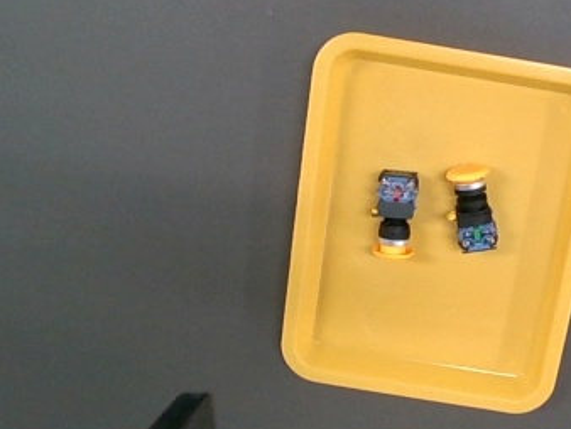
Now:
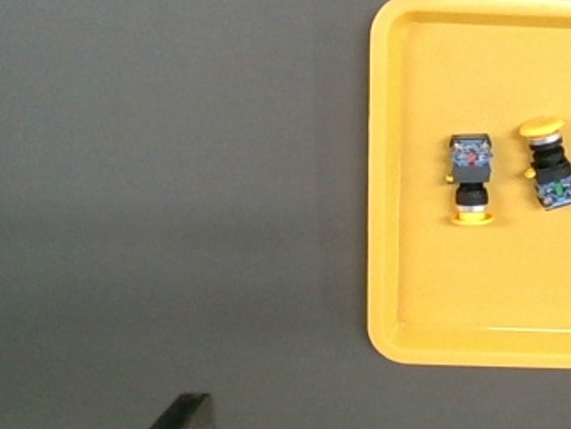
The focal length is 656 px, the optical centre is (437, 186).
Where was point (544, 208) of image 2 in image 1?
[462, 250]
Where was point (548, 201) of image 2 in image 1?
[466, 245]
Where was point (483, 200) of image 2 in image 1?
[405, 235]
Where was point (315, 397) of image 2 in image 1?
[226, 402]
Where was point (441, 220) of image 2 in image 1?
[363, 249]
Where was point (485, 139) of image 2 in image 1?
[413, 178]
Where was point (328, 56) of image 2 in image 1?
[275, 80]
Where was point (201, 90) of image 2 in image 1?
[151, 96]
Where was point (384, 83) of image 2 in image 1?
[320, 113]
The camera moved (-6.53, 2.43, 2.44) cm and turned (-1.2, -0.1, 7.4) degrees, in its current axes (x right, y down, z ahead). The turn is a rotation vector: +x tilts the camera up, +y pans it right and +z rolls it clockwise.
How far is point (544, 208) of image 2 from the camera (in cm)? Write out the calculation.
Match in image 1: (462, 250)
Lens distortion: small
Without the rotation = (462, 250) rotated by (1.2, 0.1, -7.4) degrees = (470, 232)
Disparity in x = 470 − 544 = -74 px
Pixels from centre = 470 − 437 = 33 px
Depth = (focal length × move right − pixels from centre × move ahead) ÷ disparity = (656 × (-6.53) − 33 × 2.44) ÷ (-74) = (-4283.68 − 80.52) ÷ (-74) = -4364.2 ÷ (-74) = 59.0 cm
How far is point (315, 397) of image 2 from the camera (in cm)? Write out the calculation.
Match in image 1: (226, 402)
Lens distortion: small
Without the rotation = (226, 402) rotated by (1.2, 0.1, -7.4) degrees = (257, 412)
Disparity in x = 257 − 315 = -58 px
Pixels from centre = 257 − 437 = -180 px
Depth = (focal length × move right − pixels from centre × move ahead) ÷ disparity = (656 × (-6.53) − (-180) × 2.44) ÷ (-58) = (-4283.68 − (-439.2)) ÷ (-58) = -3844.48 ÷ (-58) = 66.3 cm
